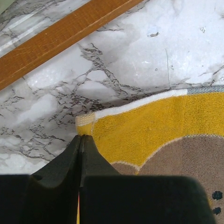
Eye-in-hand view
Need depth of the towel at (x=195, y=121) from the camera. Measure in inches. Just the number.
8
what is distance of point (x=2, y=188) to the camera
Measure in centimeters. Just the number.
3
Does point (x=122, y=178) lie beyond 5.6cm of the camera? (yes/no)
No.
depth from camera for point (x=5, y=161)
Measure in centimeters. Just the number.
18
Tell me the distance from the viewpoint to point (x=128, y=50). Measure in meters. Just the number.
0.18
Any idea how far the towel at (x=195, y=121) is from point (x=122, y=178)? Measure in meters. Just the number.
0.19
